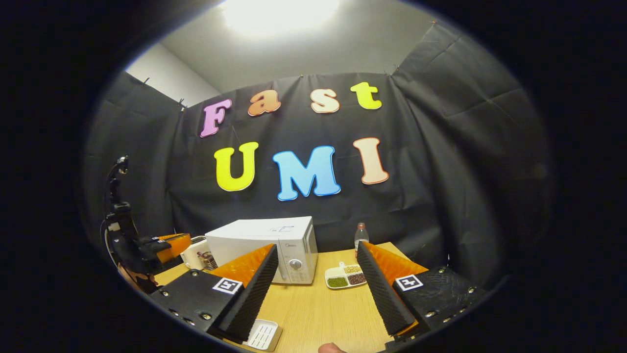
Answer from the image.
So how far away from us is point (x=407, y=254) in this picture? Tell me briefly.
About 690 millimeters.
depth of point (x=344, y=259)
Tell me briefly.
Approximately 623 millimeters.
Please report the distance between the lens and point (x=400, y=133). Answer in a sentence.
I'd estimate 838 millimeters.
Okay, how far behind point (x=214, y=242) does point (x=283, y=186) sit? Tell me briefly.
Roughly 360 millimeters farther from the camera.
